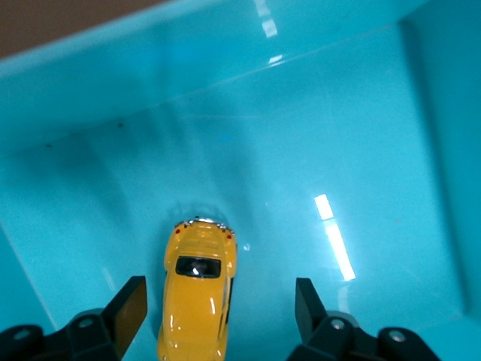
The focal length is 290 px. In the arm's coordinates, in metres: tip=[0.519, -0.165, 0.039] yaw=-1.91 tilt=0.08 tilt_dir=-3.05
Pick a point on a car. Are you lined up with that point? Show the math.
Car: at (201, 251)
Going straight down, the gripper lands at: (223, 280)
Error right in the picture ≈ -0.013 m
Error up in the picture ≈ 0.017 m
Picture right, in the arm's axes = (cos(yaw), sin(yaw)) = (cos(-1.91), sin(-1.91)) = (-0.333, -0.943)
Picture up, in the arm's axes = (-sin(yaw), cos(yaw)) = (0.943, -0.333)
Move = error right · picture right + error up · picture up = -0.013 · (-0.333, -0.943) + 0.017 · (0.943, -0.333) = (0.020, 0.007) m
Target = tip + move = (0.519, -0.165) + (0.020, 0.007) = (0.539, -0.158) m
Length of the move = √(0.020² + 0.007²) = 0.021 m
Lined up (within 0.02 m)? 0.021 ≥ 0.02, so no
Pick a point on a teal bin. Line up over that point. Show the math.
Teal bin: at (311, 124)
Going straight down, the gripper lands at: (223, 280)
Error right in the picture ≈ 0.059 m
Error up in the picture ≈ 0.090 m
Picture right, in the arm's axes = (cos(yaw), sin(yaw)) = (cos(-1.91), sin(-1.91)) = (-0.333, -0.943)
Picture up, in the arm's axes = (-sin(yaw), cos(yaw)) = (0.943, -0.333)
Move = error right · picture right + error up · picture up = 0.059 · (-0.333, -0.943) + 0.090 · (0.943, -0.333) = (0.065, -0.086) m
Target = tip + move = (0.519, -0.165) + (0.065, -0.086) = (0.584, -0.251) m
Length of the move = √(0.065² + (-0.086)²) = 0.108 m
Lined up already (within 0.02 m)? 0.108 ≥ 0.02, so no
